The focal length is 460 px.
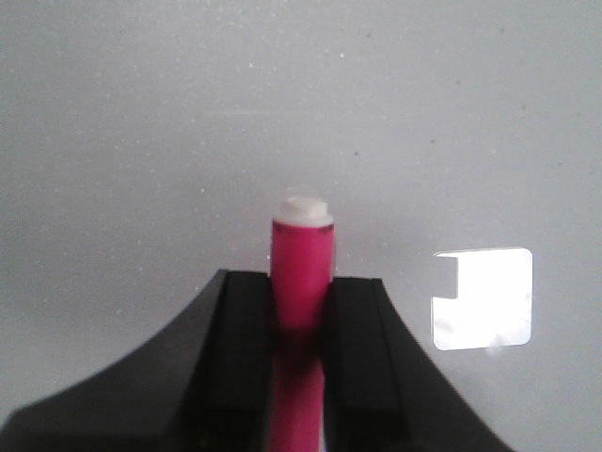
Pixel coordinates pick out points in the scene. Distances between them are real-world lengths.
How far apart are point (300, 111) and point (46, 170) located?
88mm

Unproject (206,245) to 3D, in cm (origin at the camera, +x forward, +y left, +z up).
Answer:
(16.1, 3.3, -1.4)

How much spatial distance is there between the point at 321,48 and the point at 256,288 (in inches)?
3.47

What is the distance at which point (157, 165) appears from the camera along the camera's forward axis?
0.516 feet

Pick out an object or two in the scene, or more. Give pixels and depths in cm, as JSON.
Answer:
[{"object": "pink marker", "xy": [303, 260], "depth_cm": 10.5}]

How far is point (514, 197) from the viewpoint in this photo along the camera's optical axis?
0.16m

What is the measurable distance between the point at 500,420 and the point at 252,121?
142 millimetres

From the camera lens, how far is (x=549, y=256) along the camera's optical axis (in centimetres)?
16.5

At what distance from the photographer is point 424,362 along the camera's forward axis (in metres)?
0.08

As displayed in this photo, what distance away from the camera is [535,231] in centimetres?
16.4

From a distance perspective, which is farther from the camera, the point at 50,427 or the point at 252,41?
the point at 252,41

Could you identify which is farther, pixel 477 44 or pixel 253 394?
pixel 477 44

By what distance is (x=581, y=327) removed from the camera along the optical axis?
0.555ft

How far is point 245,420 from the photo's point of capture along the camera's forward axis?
2.80 inches

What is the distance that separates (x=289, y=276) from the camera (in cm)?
10.6

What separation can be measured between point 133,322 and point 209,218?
0.05m

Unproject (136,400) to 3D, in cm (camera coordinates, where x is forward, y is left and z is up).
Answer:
(6.7, 2.4, -2.8)

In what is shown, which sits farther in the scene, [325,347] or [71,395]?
[325,347]
